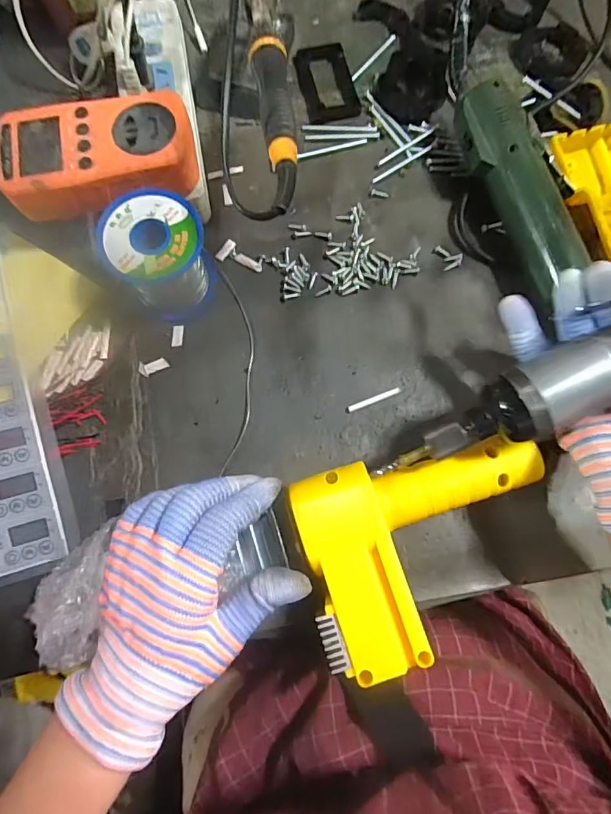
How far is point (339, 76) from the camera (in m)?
0.388
